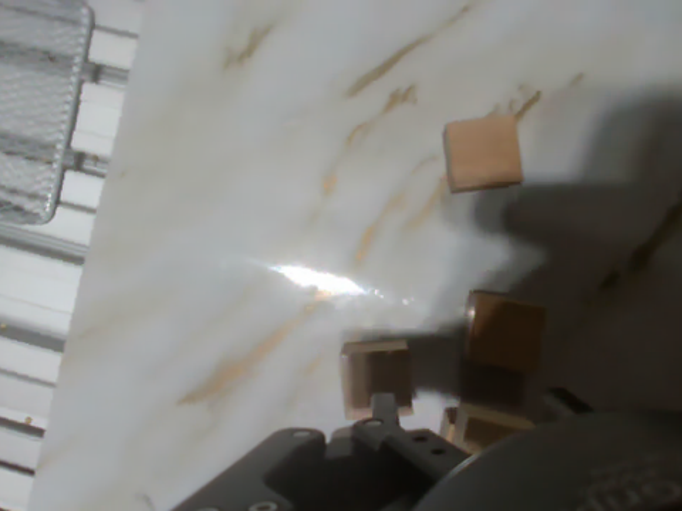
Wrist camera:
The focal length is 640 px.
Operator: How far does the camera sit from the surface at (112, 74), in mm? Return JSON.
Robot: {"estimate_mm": 324}
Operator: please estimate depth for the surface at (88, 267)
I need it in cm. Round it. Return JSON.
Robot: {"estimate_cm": 32}
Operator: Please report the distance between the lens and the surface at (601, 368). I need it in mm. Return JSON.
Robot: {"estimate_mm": 303}
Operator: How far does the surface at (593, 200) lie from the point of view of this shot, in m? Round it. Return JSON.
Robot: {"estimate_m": 0.30}
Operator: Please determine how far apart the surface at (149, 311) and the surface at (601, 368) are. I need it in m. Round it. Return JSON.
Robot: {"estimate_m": 0.22}
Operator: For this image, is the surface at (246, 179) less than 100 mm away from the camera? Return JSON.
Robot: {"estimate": false}
